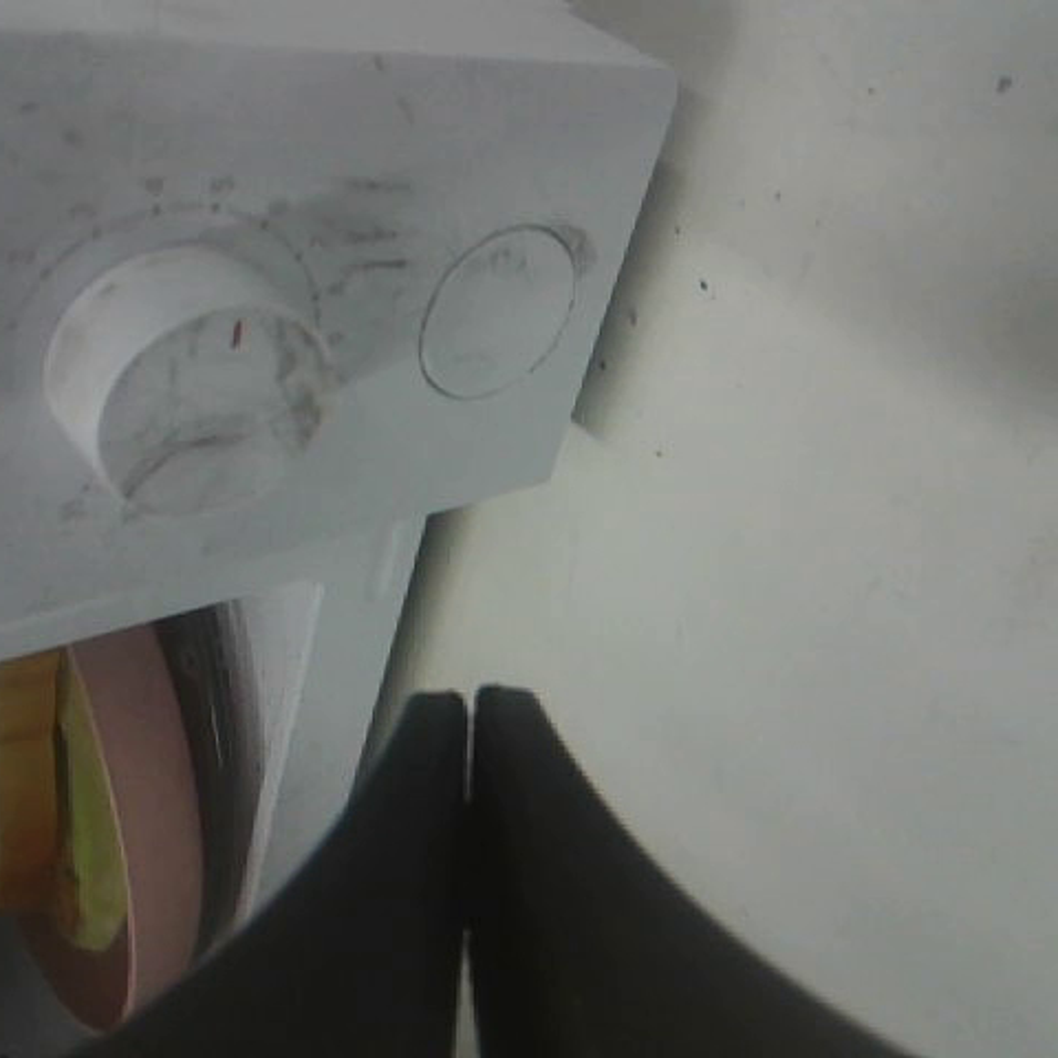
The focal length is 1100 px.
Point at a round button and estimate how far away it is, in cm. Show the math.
Location: (503, 298)
Edges: (455, 398), (540, 227)
Size in pixels = sqrt((540 - 455)^2 + (398 - 227)^2) = 191 px
True size: about 3.5 cm
Depth = focal length * true size / size in pixels = 1100 * 3.5 / 191 = 20.2 cm
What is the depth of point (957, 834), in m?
0.202
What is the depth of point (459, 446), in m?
0.215
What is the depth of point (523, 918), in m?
0.077
